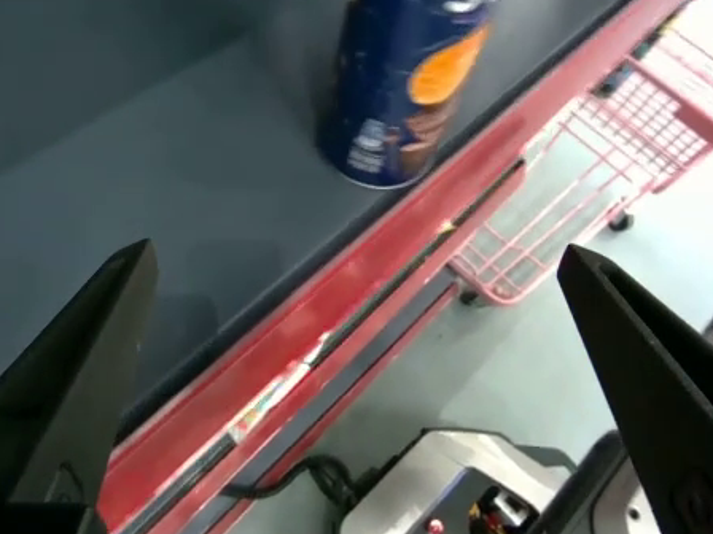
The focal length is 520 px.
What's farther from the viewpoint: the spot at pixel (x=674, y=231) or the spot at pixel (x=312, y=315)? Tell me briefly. The spot at pixel (x=674, y=231).
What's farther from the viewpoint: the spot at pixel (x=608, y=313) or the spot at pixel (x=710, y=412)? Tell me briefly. The spot at pixel (x=608, y=313).
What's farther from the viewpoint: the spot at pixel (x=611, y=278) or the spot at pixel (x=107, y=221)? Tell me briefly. The spot at pixel (x=107, y=221).
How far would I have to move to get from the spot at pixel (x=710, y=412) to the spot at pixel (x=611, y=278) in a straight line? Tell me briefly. About 4.0 cm.
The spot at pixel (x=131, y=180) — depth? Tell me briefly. Looks like 26.7 cm.
